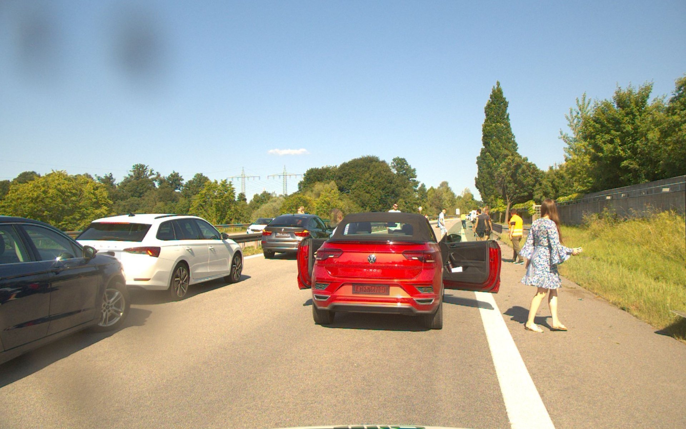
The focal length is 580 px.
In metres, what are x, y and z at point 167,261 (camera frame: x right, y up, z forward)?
(-3.04, -0.81, 9.66)

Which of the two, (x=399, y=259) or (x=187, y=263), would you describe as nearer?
(x=399, y=259)

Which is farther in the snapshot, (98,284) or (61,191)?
(61,191)

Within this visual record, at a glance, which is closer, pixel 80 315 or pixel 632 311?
pixel 80 315

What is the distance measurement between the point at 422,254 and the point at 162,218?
16.6 feet

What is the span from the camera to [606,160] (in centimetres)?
2868

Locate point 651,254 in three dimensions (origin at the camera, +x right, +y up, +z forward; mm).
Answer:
(9184, -1257, 17485)

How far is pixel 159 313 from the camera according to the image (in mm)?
8770

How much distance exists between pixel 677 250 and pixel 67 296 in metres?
15.7

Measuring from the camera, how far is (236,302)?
32.8 feet

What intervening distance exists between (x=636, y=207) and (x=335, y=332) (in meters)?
21.7

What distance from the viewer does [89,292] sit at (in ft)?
21.7

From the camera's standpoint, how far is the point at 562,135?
138ft

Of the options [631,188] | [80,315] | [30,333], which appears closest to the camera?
[30,333]

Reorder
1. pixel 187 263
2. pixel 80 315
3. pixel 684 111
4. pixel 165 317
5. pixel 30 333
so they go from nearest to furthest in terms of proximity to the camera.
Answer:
pixel 30 333 → pixel 80 315 → pixel 165 317 → pixel 187 263 → pixel 684 111

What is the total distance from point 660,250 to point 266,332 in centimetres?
1457

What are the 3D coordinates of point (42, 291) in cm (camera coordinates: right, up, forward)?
(-300, -76, 565)

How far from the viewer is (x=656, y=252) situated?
1744cm

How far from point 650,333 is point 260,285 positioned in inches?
299

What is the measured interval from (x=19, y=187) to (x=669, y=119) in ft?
146

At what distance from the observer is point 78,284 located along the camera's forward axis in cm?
656

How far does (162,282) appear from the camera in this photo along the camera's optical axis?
31.2 ft

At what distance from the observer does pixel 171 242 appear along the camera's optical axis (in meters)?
9.94
